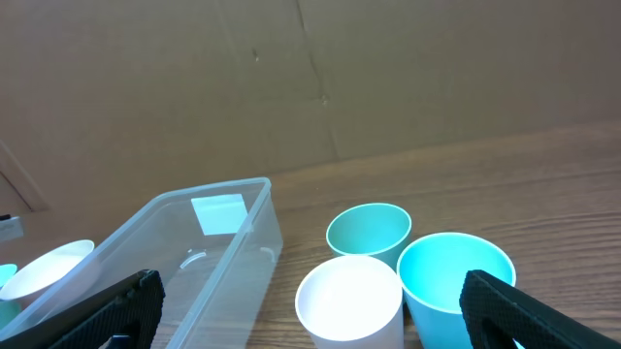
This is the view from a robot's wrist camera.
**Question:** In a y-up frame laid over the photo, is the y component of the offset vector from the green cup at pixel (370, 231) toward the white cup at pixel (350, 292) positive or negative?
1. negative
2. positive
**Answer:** 1

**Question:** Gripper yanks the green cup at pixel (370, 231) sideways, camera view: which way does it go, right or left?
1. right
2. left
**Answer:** 2

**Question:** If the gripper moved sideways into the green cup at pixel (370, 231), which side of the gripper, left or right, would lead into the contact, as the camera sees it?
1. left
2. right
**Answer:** 2

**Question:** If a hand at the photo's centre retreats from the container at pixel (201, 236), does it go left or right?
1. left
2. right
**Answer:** 2

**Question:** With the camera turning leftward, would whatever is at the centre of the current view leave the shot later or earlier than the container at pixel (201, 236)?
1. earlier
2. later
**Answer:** 1

